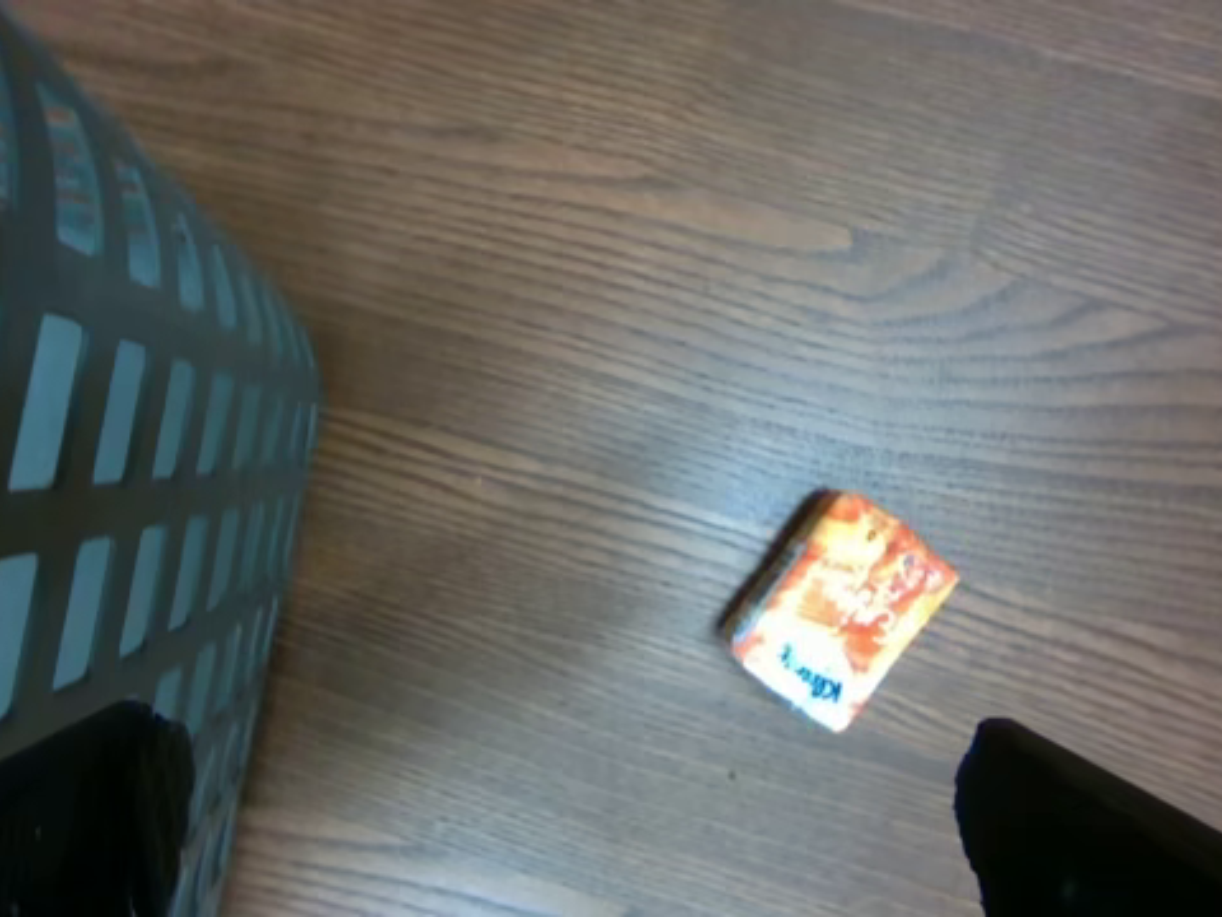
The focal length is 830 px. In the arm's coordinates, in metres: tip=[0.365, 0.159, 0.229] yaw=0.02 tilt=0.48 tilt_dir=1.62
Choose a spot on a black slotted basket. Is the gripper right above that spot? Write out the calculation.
Black slotted basket: at (34, 444)
Where the gripper would land: (574, 562)
Offset right in the picture ≈ -0.078 m
Offset up in the picture ≈ 0.036 m
Picture right, in the arm's axes = (cos(yaw), sin(yaw)) = (cos(0.02), sin(0.02)) = (1.000, 0.020)
Picture up, in the arm's axes = (-sin(yaw), cos(yaw)) = (-0.020, 1.000)
Move = offset right * picture right + offset up * picture up = -0.078 * (1.000, 0.020) + 0.036 * (-0.020, 1.000) = (-0.079, 0.034) m
Target = tip + move = (0.365, 0.159) + (-0.079, 0.034) = (0.286, 0.193) m
Distance to move = sqrt((-0.079)^2 + 0.034^2) = 0.086 m
Lined up (within 0.02 m)? 0.086 >= 0.02, so no
